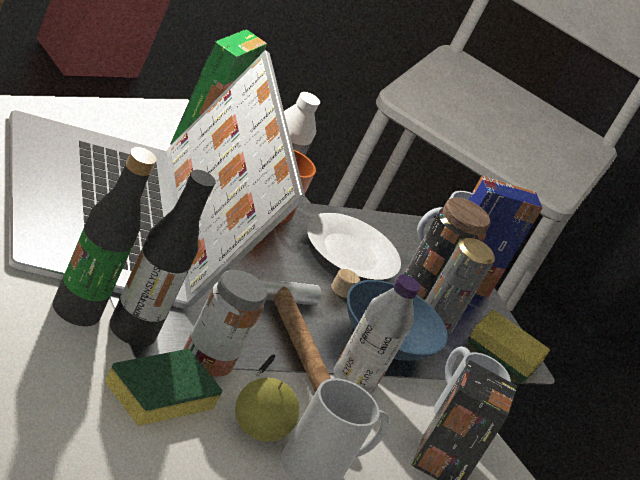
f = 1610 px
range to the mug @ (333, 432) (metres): 1.78
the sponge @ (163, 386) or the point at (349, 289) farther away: point at (349, 289)
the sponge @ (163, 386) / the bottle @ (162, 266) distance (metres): 0.14
